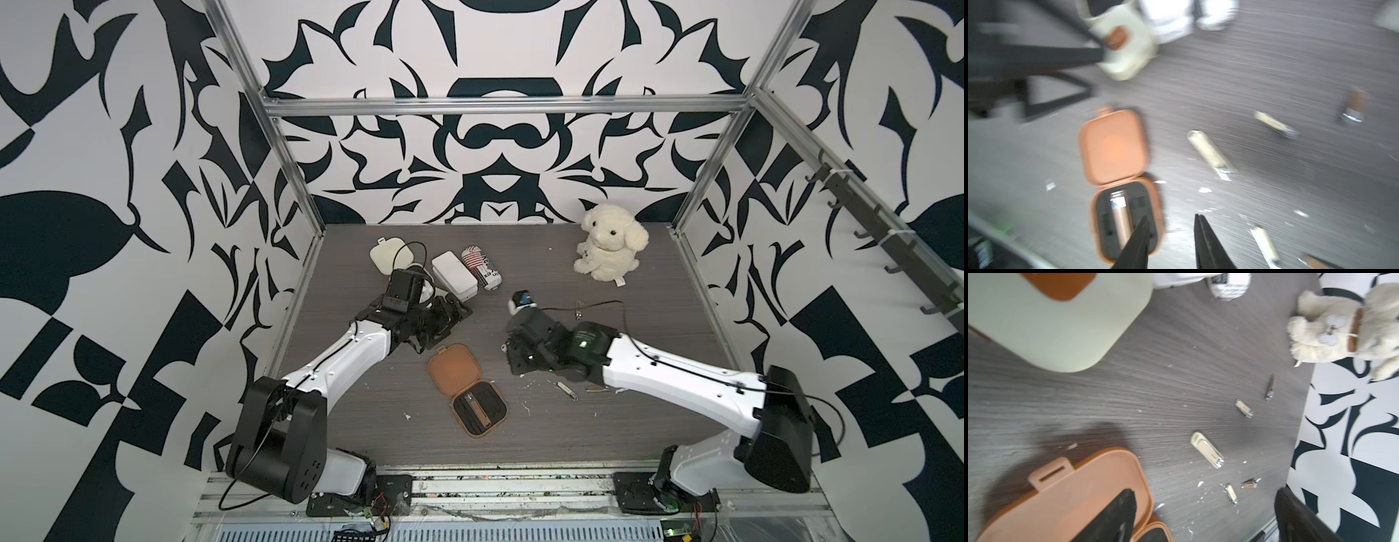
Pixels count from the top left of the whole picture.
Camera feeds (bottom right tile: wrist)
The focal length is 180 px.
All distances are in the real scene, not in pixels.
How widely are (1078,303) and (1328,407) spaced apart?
0.784 meters

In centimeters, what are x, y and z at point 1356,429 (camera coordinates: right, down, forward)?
(58.9, 7.0, 54.3)

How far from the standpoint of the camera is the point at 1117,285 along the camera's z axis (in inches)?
4.94

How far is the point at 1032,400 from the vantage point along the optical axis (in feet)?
0.443

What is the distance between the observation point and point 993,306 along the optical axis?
9.5 cm

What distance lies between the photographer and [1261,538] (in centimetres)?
51.9

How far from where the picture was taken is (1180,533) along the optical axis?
0.276 meters

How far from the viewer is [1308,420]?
652 mm

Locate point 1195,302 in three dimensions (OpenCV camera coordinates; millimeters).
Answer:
(15, -117, 204)

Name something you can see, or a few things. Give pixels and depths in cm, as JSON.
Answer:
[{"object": "closed cream case", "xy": [1054, 329], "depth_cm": 11.0}]

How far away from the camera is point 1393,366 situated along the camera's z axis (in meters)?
0.306

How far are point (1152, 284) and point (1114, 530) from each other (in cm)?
15.9

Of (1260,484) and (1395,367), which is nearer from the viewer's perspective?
(1395,367)

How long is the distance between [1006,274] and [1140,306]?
0.231ft

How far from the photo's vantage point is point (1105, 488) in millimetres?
176

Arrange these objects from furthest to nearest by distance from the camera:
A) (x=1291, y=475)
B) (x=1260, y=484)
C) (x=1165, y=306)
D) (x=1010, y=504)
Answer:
(x=1291, y=475), (x=1260, y=484), (x=1165, y=306), (x=1010, y=504)

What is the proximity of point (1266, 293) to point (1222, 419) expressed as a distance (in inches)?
8.96

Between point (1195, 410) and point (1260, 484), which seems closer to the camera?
point (1195, 410)
